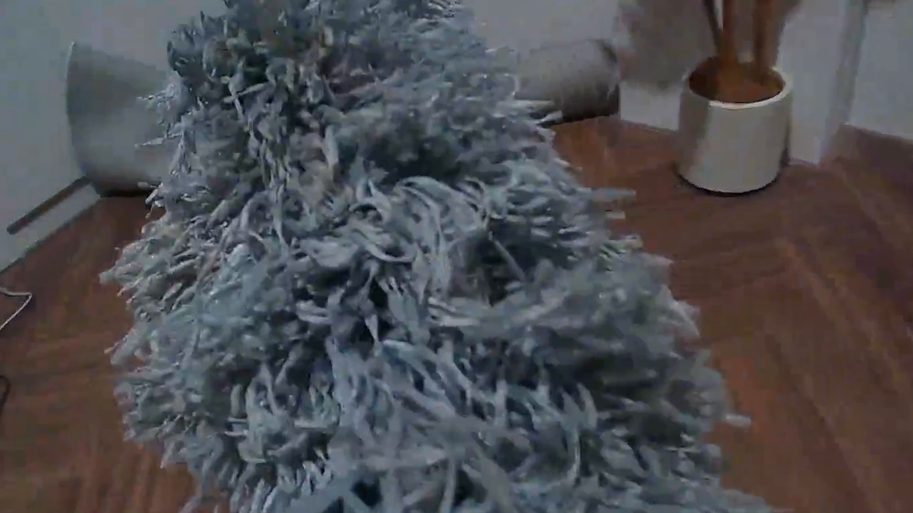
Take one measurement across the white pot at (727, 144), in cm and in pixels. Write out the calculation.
Real span: about 21.9 cm
Edges: (677, 133), (788, 133)
Apparent span = 788 - 677 = 111 px
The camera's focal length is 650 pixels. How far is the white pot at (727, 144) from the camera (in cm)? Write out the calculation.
Depth = focal length * real span / apparent span = 650 * 21.9 / 111 = 128.2 cm
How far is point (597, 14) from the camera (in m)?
1.689
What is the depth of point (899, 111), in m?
1.345
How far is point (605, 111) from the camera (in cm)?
166.1
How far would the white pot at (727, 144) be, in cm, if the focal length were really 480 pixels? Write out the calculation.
Depth = focal length * real span / apparent span = 480 * 21.9 / 111 = 94.7 cm
